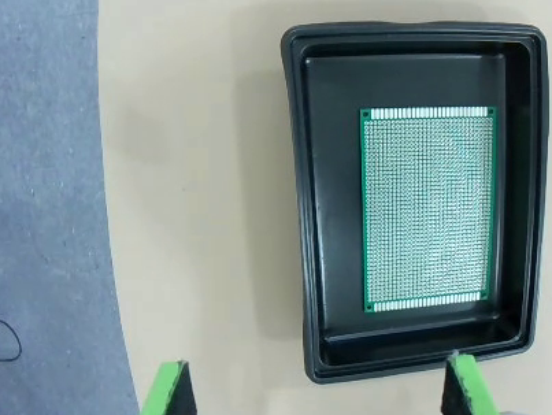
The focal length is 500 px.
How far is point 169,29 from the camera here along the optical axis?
0.249 metres

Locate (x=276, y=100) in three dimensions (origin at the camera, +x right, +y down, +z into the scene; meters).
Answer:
(0.000, -0.057, 0.260)

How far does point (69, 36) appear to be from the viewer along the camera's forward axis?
41.56 inches

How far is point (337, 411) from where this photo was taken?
31.0cm

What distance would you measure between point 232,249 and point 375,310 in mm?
94

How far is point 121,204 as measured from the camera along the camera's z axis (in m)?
0.272

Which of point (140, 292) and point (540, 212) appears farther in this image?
point (140, 292)

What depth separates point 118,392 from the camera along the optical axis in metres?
1.292

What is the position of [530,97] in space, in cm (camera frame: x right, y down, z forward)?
(13.4, -5.9, 23.4)

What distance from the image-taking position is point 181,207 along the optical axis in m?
0.273

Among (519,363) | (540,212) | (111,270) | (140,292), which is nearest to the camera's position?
(540,212)

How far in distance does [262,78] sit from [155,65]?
58 millimetres

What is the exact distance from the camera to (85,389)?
129.1 cm

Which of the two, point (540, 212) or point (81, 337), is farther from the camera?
point (81, 337)

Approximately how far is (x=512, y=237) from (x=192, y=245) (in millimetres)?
187

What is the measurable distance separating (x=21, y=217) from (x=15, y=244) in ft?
0.258

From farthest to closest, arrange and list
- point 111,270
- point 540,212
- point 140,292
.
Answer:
point 111,270 > point 140,292 > point 540,212

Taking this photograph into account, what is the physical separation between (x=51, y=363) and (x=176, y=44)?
1289 millimetres

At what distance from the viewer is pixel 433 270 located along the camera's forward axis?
0.285 meters

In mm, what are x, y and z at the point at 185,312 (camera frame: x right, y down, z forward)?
(-55, 63, 289)

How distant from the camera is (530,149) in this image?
24.1 cm

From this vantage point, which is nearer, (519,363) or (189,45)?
(189,45)

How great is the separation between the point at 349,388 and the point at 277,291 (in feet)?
0.279
